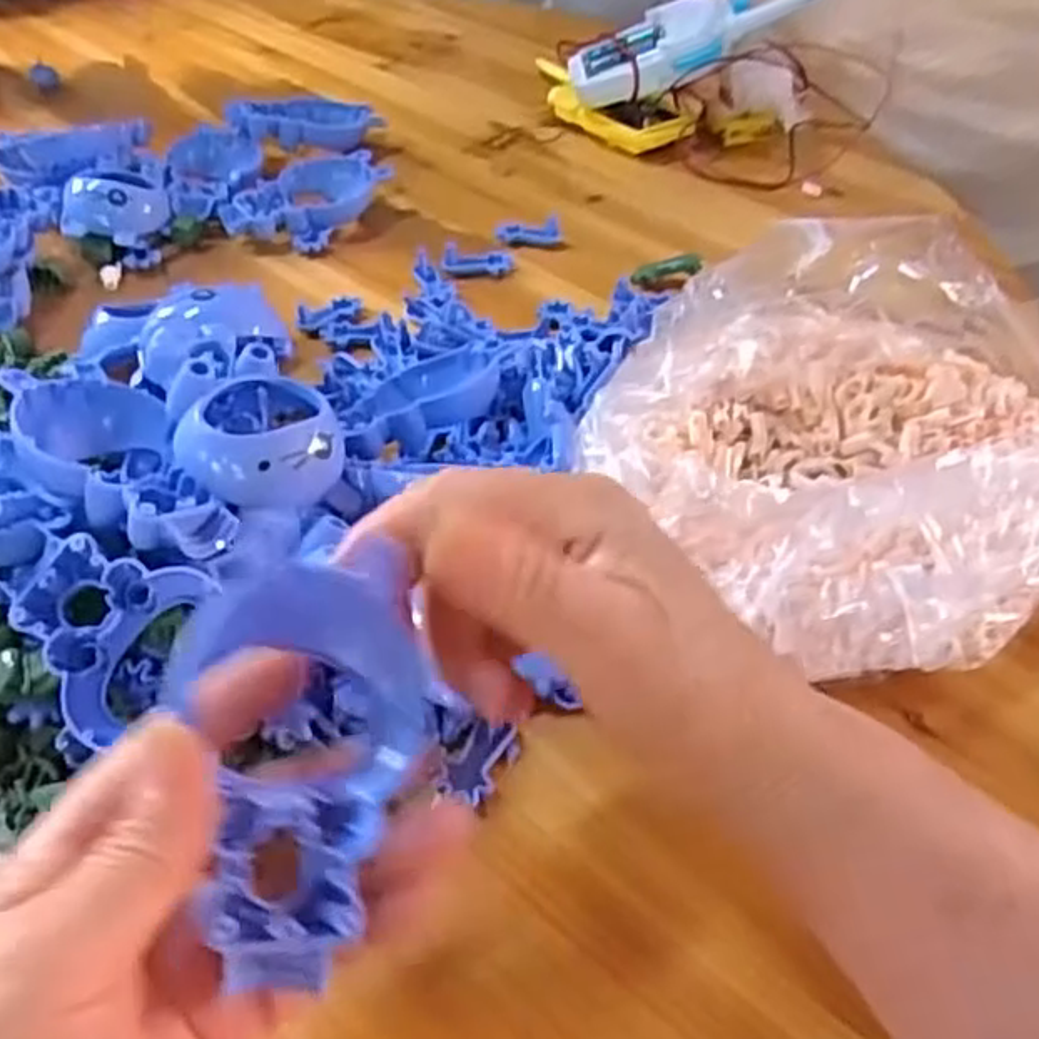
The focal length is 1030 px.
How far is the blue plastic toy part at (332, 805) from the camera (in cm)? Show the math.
Endpoints: (244, 536), (323, 984)
Actual span ≈ 10.8 cm
Span in the image = √((323 − 244)² + (984 − 536)²) = 455 px
Distance from the camera = focal length × actual span ÷ span in the image = 1030 × 10.8 ÷ 455 = 24.4 cm
